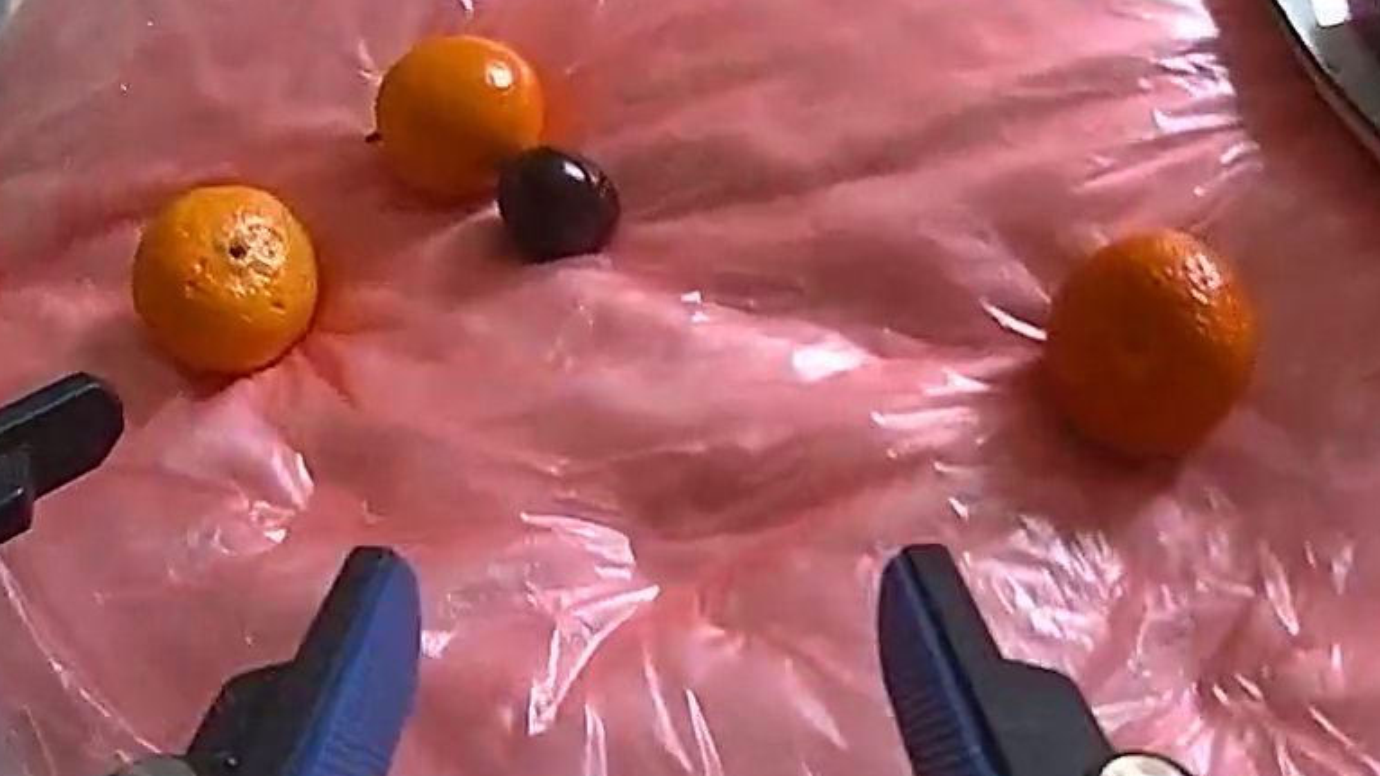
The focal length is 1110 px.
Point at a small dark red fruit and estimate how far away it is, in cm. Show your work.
Position in the image: (555, 200)
Edges: (499, 213), (615, 190)
Apparent span = sqrt((615 - 499)^2 + (213 - 190)^2) = 118 px
Real span ≈ 2.7 cm
Distance from the camera = focal length * real span / apparent span = 1110 * 2.7 / 118 = 25.4 cm
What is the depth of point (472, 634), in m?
0.20
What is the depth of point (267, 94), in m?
0.28
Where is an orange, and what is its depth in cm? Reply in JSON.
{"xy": [1155, 330], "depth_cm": 19.7}
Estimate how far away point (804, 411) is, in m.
0.22
